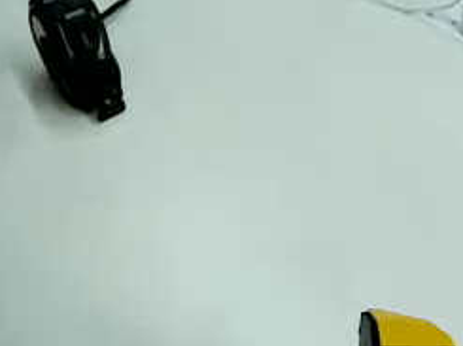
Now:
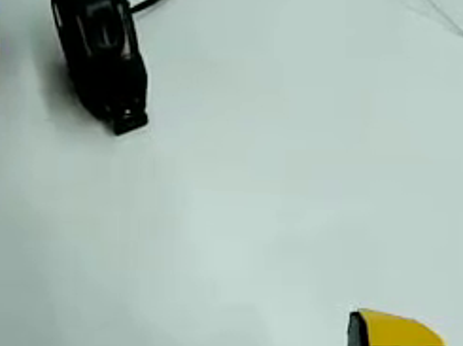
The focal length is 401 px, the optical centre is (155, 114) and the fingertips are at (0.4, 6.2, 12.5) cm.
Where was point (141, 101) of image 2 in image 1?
[118, 91]
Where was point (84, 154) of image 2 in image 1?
[70, 145]
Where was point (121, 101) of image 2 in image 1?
[101, 93]
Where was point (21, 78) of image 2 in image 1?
[5, 86]
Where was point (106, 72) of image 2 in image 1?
[85, 71]
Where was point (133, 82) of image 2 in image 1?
[109, 77]
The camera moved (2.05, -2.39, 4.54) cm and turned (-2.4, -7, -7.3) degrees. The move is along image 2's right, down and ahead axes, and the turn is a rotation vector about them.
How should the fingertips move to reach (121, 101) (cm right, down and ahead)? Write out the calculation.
Same point in image 1: (101, 93)
Lens distortion: small
Without the rotation = (101, 93) rotated by (2.4, 7, 7.3) degrees = (154, 73)
Shift in x = 154 - 121 = 33 px
Pixels from centre = 154 - 155 = -1 px
Depth = (focal length * move right - pixels from centre * move ahead) / shift = (401 * 2.05 - (-1) * 4.54) / 33 = (822.05 - (-4.54)) / 33 = 826.59 / 33 = 25.0 cm
Right of the camera = (x - centre x) * depth / focal length = (121 - 155) * 25.0 / 401 = -2.1 cm
Down from the camera = (y - centre y) * depth / focal length = (101 - 114) * 25.0 / 401 = -0.8 cm
Offset = (right, down, depth) - fingertips = (-2.1, -0.8, 25.0) - (0.4, 6.2, 12.5) = (-2.5, -7.0, 12.5) cm
Between the fingers? no
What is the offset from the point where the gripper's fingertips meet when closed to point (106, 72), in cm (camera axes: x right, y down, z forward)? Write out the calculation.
Same point in image 1: (85, 71)
Lens distortion: small
Without the rotation = (85, 71) rotated by (2.4, 7, 7.3) degrees = (141, 49)
Shift in x = 141 - 106 = 35 px
Pixels from centre = 141 - 155 = -14 px
Depth = (focal length * move right - pixels from centre * move ahead) / shift = (401 * 2.05 - (-14) * 4.54) / 35 = (822.05 - (-63.56)) / 35 = 885.61 / 35 = 25.3 cm
Right of the camera = (x - centre x) * depth / focal length = (106 - 155) * 25.3 / 401 = -3.1 cm
Down from the camera = (y - centre y) * depth / focal length = (72 - 114) * 25.3 / 401 = -2.6 cm
Offset = (right, down, depth) - fingertips = (-3.1, -2.6, 25.3) - (0.4, 6.2, 12.5) = (-3.5, -8.8, 12.8) cm
Between the fingers? no
